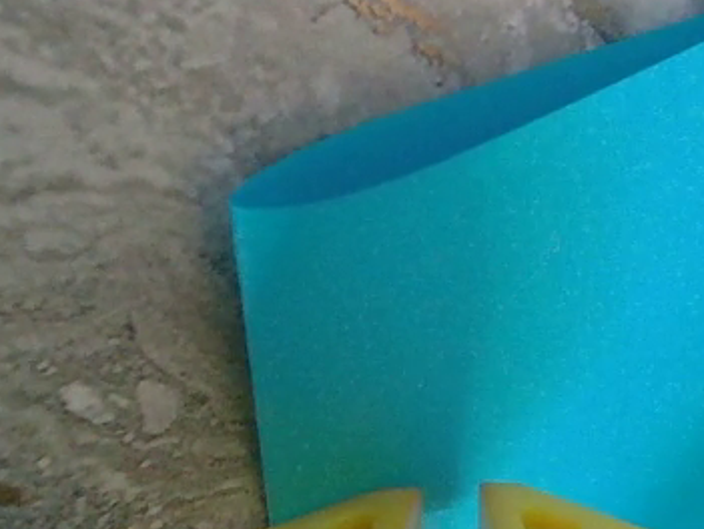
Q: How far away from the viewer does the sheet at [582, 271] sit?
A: Around 8.9 cm
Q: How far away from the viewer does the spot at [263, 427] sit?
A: Around 7.3 cm
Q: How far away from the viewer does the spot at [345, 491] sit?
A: Around 8.4 cm
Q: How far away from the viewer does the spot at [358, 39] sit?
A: Around 6.1 cm
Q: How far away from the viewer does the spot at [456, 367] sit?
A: Around 8.4 cm
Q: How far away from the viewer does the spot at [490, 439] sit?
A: Around 9.5 cm
